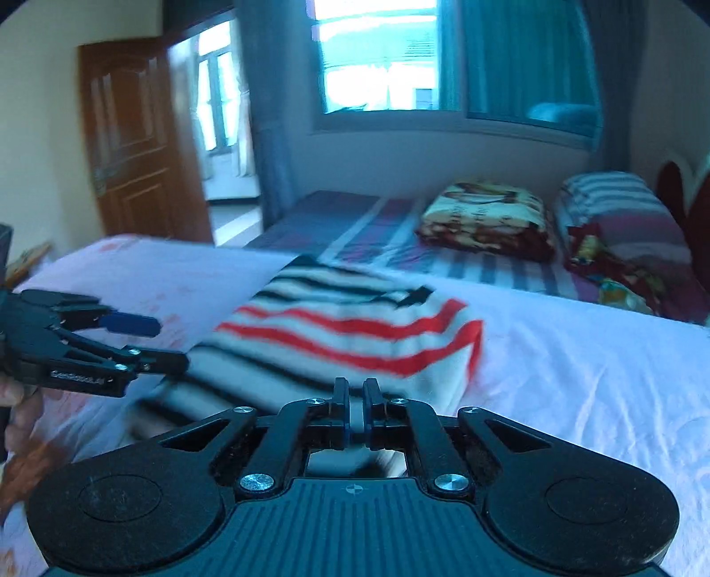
which is nearer, pixel (140, 259) or pixel (474, 61)

Pixel (140, 259).

From the camera, how far is pixel (338, 185)? Round it.

1.8 metres.

What depth would a depth sensor at the camera report for pixel (195, 235)? Round it.

2.3 metres.

